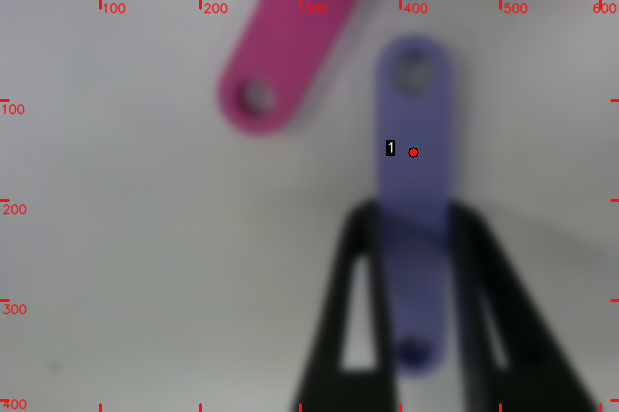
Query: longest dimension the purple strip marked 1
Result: 3.3 inches.
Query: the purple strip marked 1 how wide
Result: 0.6 inches.
